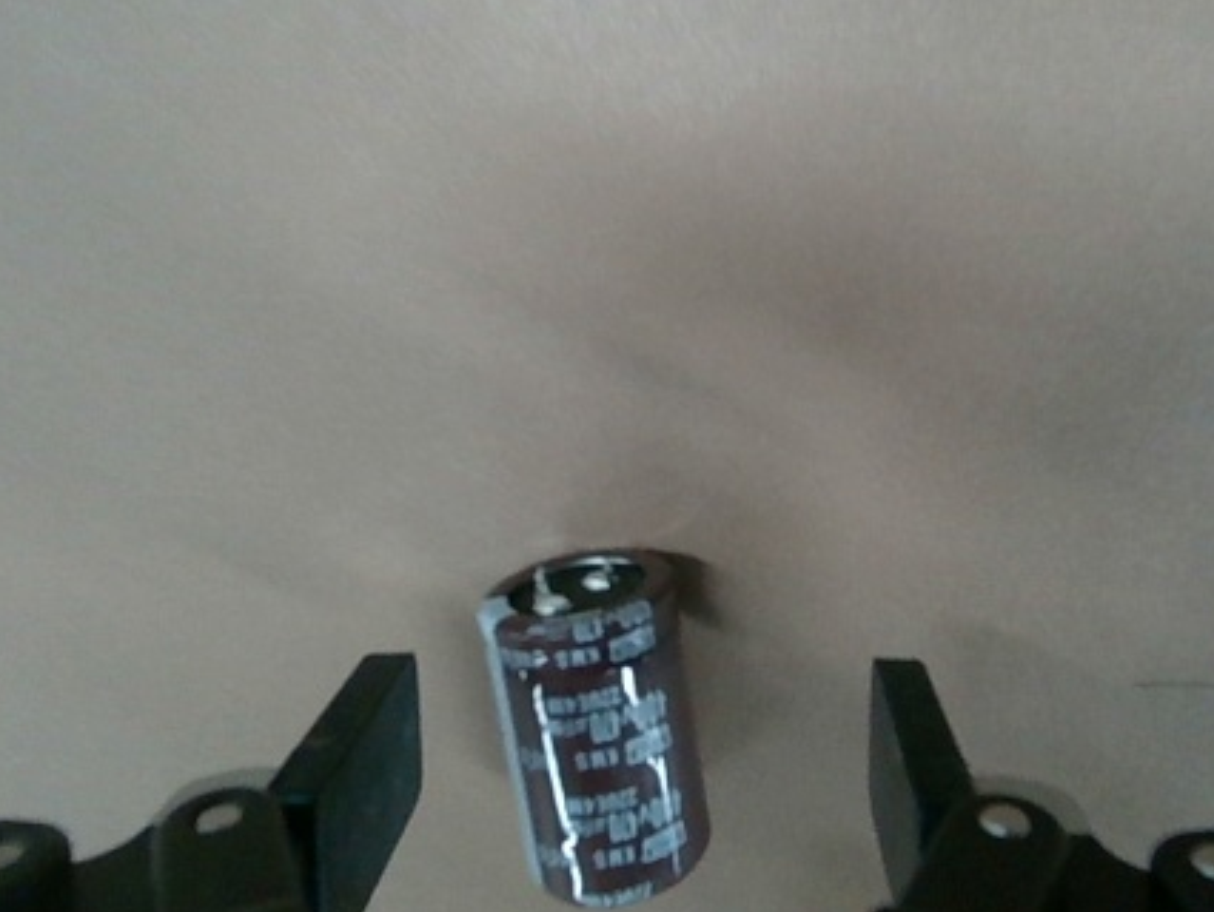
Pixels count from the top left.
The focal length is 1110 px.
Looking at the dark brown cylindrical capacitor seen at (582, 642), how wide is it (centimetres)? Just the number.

2.8

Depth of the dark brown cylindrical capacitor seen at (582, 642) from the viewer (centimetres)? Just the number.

16.0

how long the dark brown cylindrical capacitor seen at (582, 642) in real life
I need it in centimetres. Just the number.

5.2

